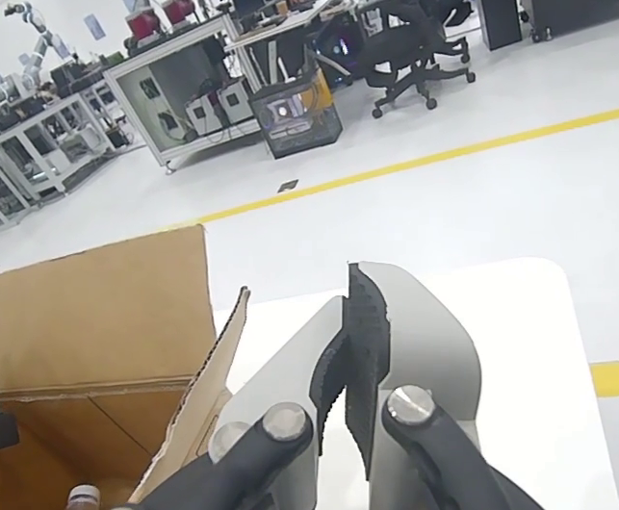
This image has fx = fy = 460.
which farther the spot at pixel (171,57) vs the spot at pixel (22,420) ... The spot at pixel (171,57)
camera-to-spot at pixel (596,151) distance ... 1.8 meters
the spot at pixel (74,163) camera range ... 5.1 meters
